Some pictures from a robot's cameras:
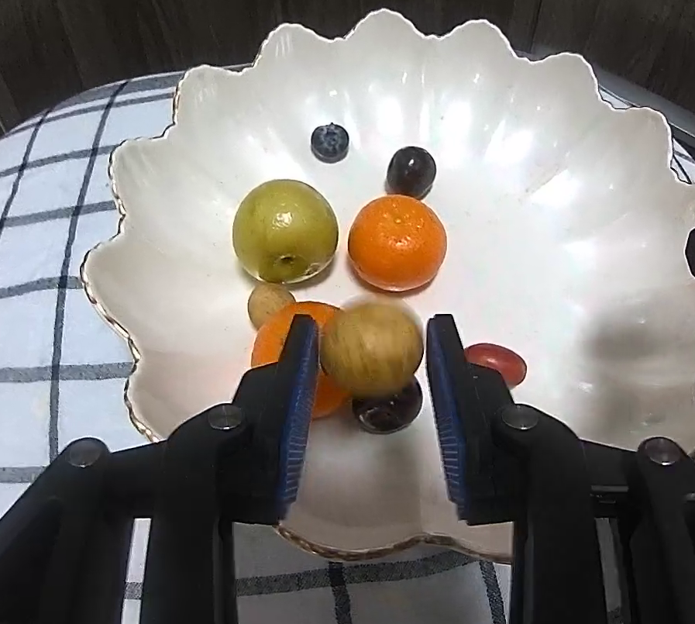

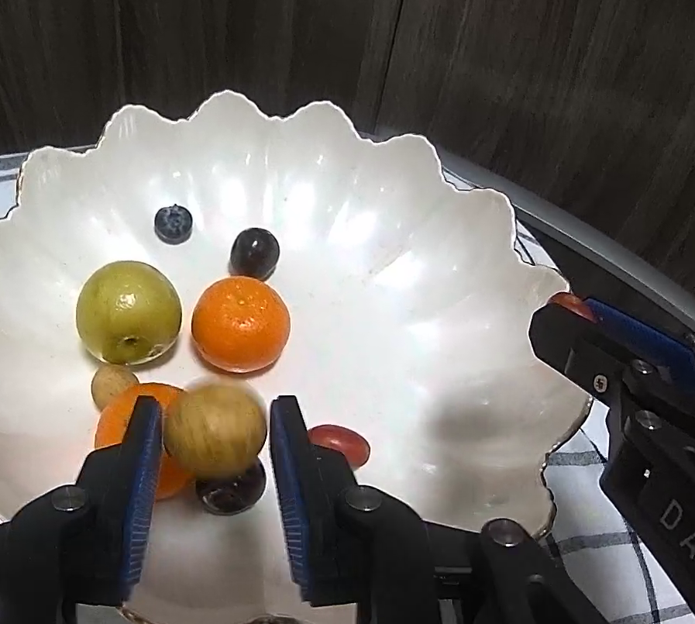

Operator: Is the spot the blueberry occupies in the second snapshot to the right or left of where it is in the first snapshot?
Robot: left
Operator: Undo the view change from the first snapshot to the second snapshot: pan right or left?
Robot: left
